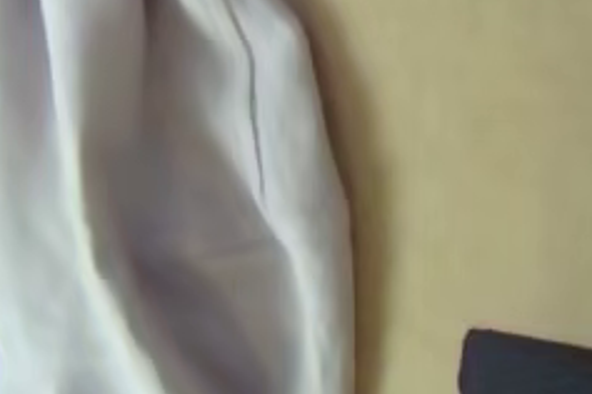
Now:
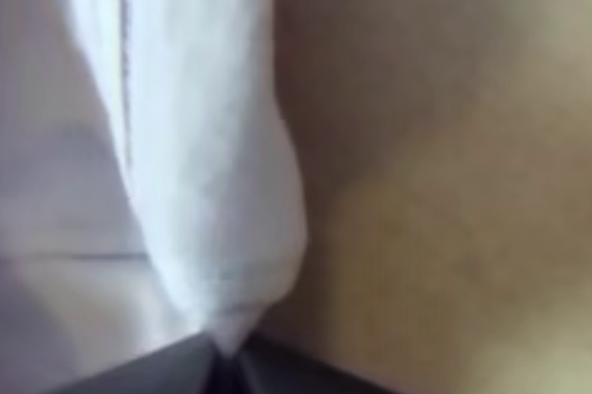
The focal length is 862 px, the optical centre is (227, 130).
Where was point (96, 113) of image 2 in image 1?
[223, 181]
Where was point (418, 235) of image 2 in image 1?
[385, 218]
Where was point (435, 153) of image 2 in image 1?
[388, 179]
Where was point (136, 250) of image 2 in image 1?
[251, 246]
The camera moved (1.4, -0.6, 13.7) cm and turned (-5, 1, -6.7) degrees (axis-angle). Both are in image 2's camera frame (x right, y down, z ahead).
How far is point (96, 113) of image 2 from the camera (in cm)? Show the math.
In image 1: (223, 181)
Lens distortion: small
Without the rotation = (223, 181) rotated by (5, -1, 6.7) degrees = (206, 104)
Shift in x = 206 - 96 = 110 px
Pixels from centre = 206 - 227 = -21 px
Depth = (focal length * move right - pixels from centre * move ahead) / shift = (862 * 1.4 - (-21) * 13.7) / 110 = (1206.8 - (-287.7)) / 110 = 1494.5 / 110 = 13.6 cm
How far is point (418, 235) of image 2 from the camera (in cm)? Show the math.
In image 1: (385, 218)
Lens distortion: small
Without the rotation = (385, 218) rotated by (5, -1, 6.7) degrees = (362, 159)
Shift in y = 159 - 235 = -76 px
Pixels from centre = 159 - 130 = 29 px
Depth = (focal length * move down - pixels from centre * move ahead) / shift = (862 * (-0.6) - 29 * 13.7) / (-76) = (-517.2 - 397.3) / (-76) = -914.5 / (-76) = 12.0 cm
